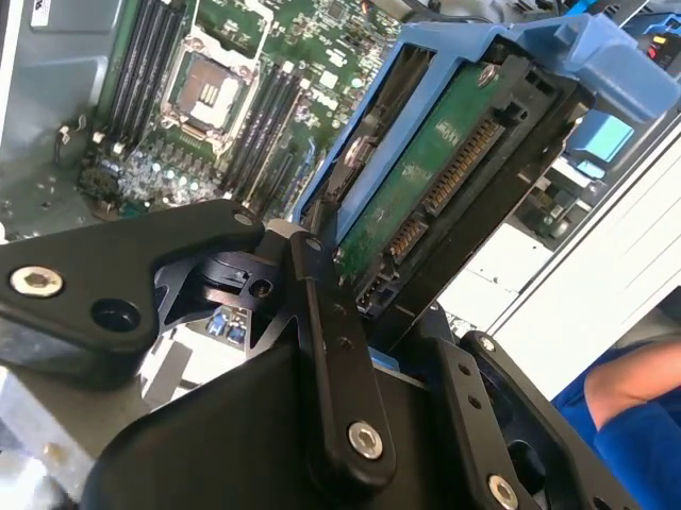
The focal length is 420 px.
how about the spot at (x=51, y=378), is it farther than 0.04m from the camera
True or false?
True
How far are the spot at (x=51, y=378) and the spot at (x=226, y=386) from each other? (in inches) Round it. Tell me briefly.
The actual distance between the spot at (x=51, y=378) and the spot at (x=226, y=386) is close to 1in.
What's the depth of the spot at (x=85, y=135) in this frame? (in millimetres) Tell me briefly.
The spot at (x=85, y=135) is at a depth of 424mm.
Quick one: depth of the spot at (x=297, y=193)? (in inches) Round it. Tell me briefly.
The estimated depth of the spot at (x=297, y=193) from the camera is 18in.
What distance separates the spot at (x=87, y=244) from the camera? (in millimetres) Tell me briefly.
The distance between the lens and the spot at (x=87, y=244) is 77mm.
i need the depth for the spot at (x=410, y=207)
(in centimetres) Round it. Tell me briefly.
The spot at (x=410, y=207) is at a depth of 11cm.
